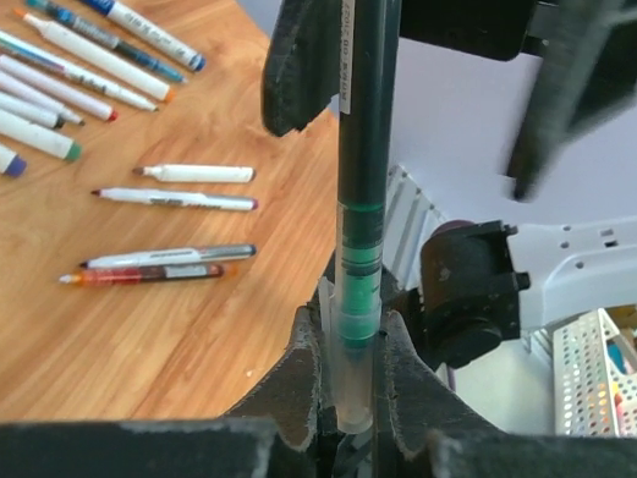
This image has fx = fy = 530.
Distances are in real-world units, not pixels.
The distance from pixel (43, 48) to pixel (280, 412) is 37 centimetres.
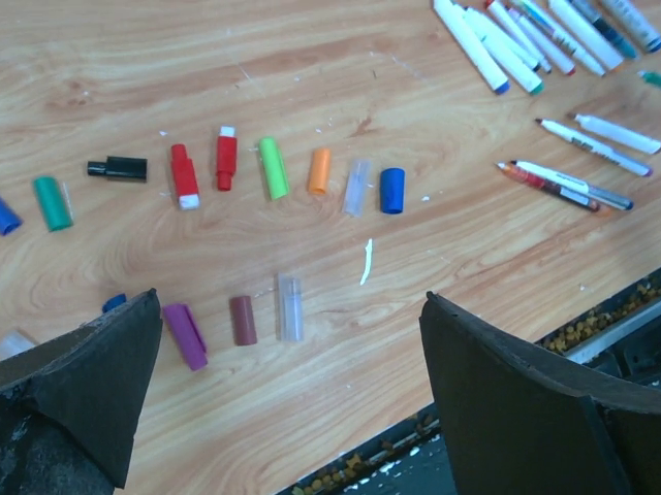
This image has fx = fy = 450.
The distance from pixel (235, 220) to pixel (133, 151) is 8 centimetres.
